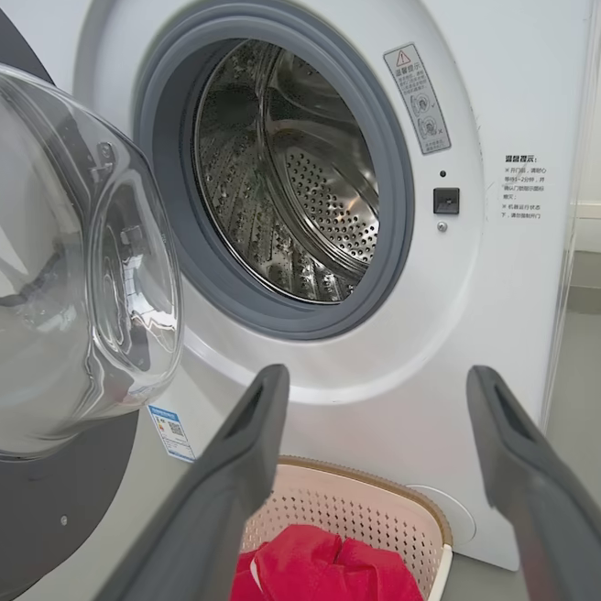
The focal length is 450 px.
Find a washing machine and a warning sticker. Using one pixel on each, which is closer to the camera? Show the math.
Washing machine: at (284, 135), depth ≈ 70.6 cm
Warning sticker: at (402, 60), depth ≈ 33.4 cm
Comparison: 33.4 < 70.6
Answer: warning sticker
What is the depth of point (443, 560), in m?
0.414
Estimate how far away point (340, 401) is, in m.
0.499
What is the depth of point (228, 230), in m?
0.613
